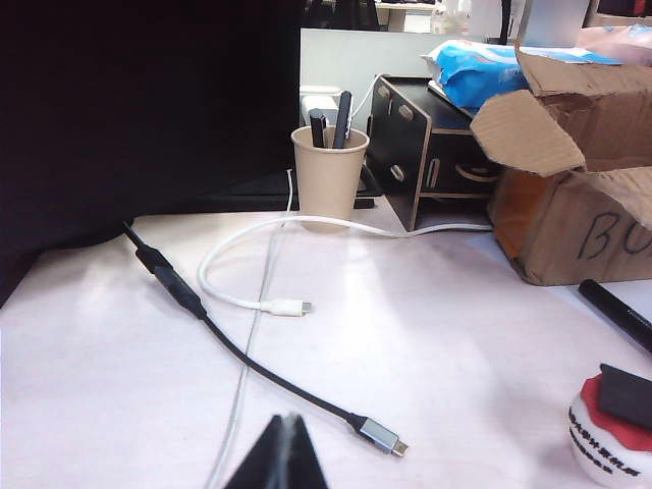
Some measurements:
camera-to-black marker @ <628, 320> distance ... 360 mm
estimated depth of the paper box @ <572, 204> ... 355 mm
the black marker @ <628, 320> sideways distance from gripper ... right 234 mm
the paper box L-R distance from jaws ... right 188 mm
